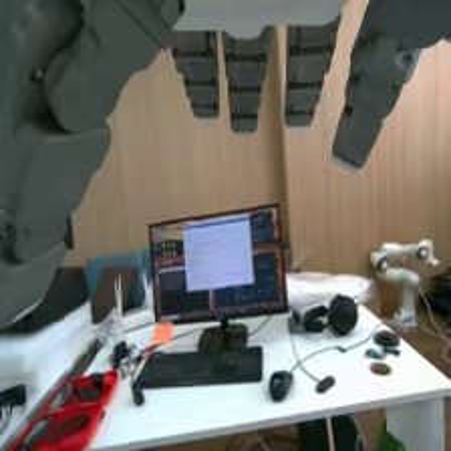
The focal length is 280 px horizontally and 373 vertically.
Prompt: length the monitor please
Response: ~52.7 centimeters

